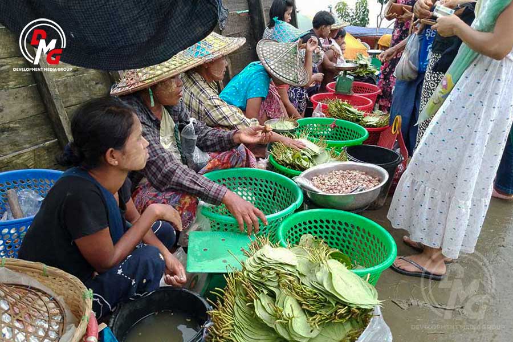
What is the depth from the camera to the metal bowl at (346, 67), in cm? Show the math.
Edge pixels: (334, 66), (358, 66)
True size across the view ≈ 34.1 cm
Size in the image = 358 − 334 = 24 px
Focal length ≈ 350 px
Distance from the camera = focal length × true size ÷ size in the image = 350 × 34.1 ÷ 24 = 497.3 cm
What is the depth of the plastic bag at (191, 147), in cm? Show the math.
Edge pixels: (184, 126), (201, 170)
True size across the view ≈ 34.0 cm
Size in the image = √((201 − 184)² + (170 − 126)²) = 47 px
Distance from the camera = focal length × true size ÷ size in the image = 350 × 34.0 ÷ 47 = 253.2 cm
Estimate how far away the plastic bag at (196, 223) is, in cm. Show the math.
Edge pixels: (209, 204), (185, 247)
True size across the view ≈ 33.8 cm
Size in the image = √((209 − 185)² + (247 − 204)²) = 49 px
Distance from the camera = focal length × true size ÷ size in the image = 350 × 33.8 ÷ 49 = 241.4 cm
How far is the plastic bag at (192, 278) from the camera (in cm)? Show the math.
Edge pixels: (173, 252), (204, 287)
True size across the view ≈ 26.9 cm
Size in the image = √((204 − 173)² + (287 − 252)²) = 47 px
Distance from the camera = focal length × true size ÷ size in the image = 350 × 26.9 ÷ 47 = 200.3 cm
